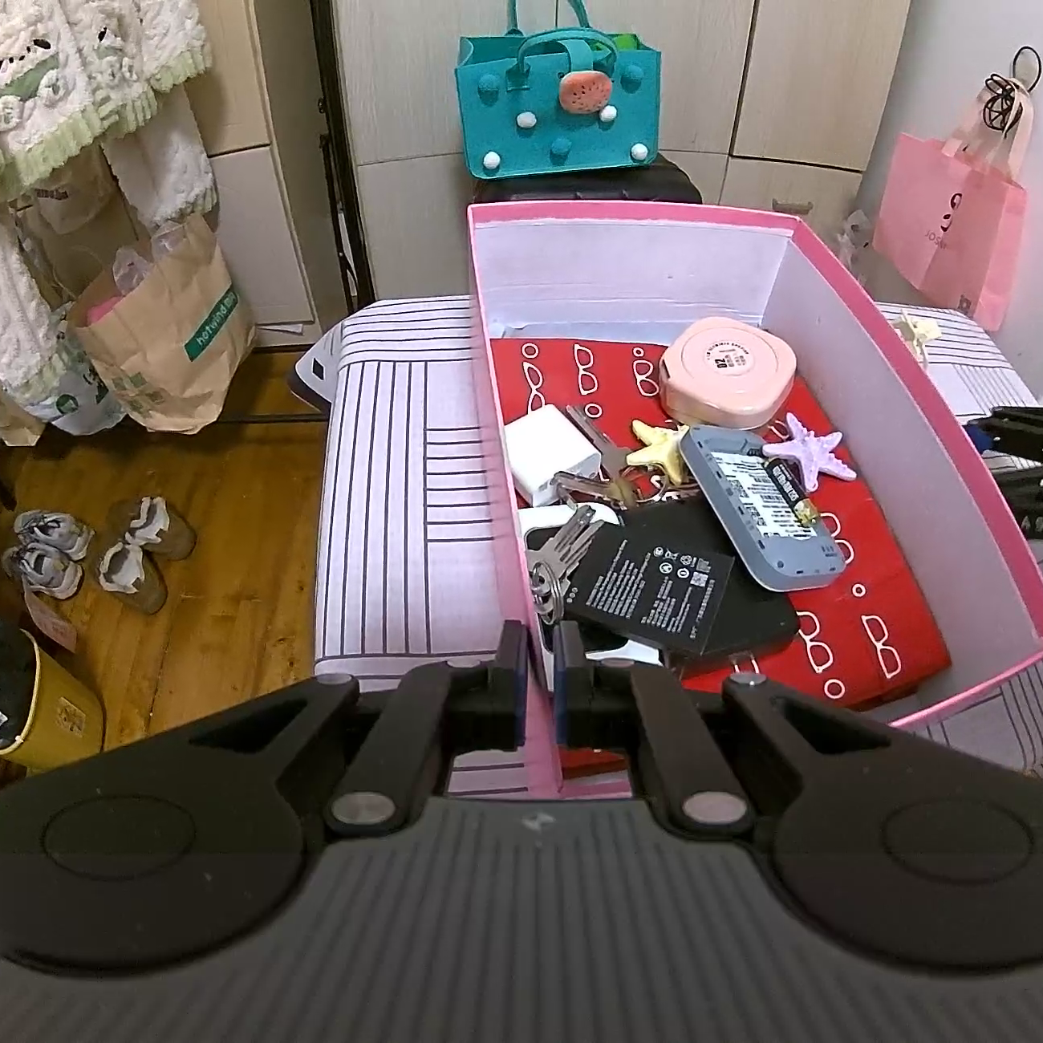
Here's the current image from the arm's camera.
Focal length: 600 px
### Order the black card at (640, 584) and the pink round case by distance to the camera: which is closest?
It's the black card.

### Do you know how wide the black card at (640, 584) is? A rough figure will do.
6 cm or so.

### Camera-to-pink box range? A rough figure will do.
Somewhere near 33 cm.

